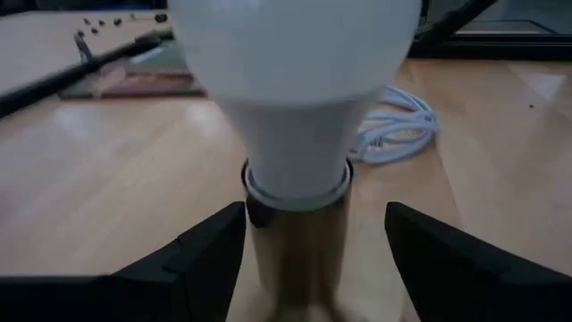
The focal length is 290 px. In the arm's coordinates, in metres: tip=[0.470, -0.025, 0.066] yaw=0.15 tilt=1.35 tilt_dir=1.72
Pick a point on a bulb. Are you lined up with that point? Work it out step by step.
Bulb: at (295, 89)
Where the gripper would land if lowered vertically: (311, 272)
Gap right in the picture: about -0.008 m
Gap up in the picture: about -0.021 m (measured in the arm's xy plane; from this camera angle, the point appears above the landing spot)
Picture right, in the arm's axes = (cos(yaw), sin(yaw)) = (cos(0.15), sin(0.15)) = (0.989, 0.149)
Picture up, in the arm's axes = (-sin(yaw), cos(yaw)) = (-0.149, 0.989)
Move = gap right * picture right + gap up * picture up = -0.008 * (0.989, 0.149) + (-0.021) * (-0.149, 0.989) = (-0.005, -0.022) m
New position = tip + move = (0.470, -0.025) + (-0.005, -0.022) = (0.465, -0.047) m
Length of the move = sqrt((-0.005)^2 + (-0.022)^2) = 0.023 m
Lined up (within 0.02 m)? 0.023 >= 0.02, so no
